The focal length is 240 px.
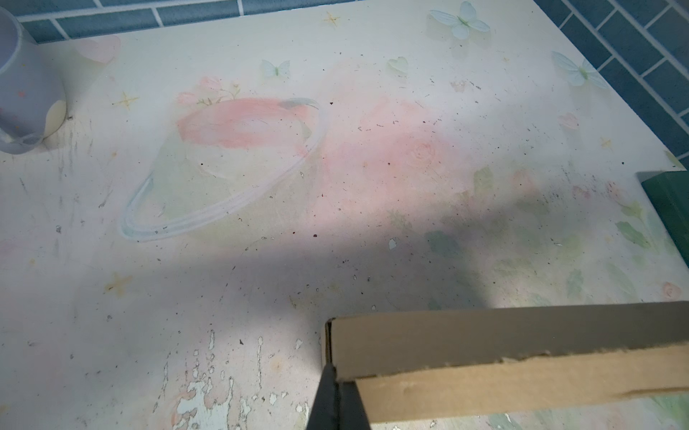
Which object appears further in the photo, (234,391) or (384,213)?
(384,213)

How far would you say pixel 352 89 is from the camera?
0.37 meters

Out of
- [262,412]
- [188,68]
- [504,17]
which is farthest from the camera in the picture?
[504,17]

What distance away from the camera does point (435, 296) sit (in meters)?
0.28

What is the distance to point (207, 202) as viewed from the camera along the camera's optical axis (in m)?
0.28

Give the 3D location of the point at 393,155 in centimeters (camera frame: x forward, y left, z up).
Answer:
(33.6, -8.1, 10.3)

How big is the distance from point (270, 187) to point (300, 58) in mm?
217

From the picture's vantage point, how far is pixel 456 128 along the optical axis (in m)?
0.37

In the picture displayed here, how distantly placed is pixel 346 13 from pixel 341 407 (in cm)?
53.9

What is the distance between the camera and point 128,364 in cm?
22.2

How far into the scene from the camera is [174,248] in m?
0.26

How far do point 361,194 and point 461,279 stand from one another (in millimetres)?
155

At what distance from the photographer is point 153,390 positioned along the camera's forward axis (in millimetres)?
218

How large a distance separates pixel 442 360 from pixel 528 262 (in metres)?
0.29

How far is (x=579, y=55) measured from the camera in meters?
0.48

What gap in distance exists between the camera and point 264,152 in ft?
1.02

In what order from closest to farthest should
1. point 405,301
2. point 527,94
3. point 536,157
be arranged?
1. point 405,301
2. point 536,157
3. point 527,94

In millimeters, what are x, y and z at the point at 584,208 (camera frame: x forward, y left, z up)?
(352, -364, 37)

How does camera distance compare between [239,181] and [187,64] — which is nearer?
[239,181]

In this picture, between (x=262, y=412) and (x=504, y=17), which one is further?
(x=504, y=17)

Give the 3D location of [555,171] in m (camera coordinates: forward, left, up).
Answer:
(0.368, -0.335, 0.091)

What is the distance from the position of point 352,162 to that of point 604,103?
496 millimetres

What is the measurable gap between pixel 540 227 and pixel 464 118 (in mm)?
186
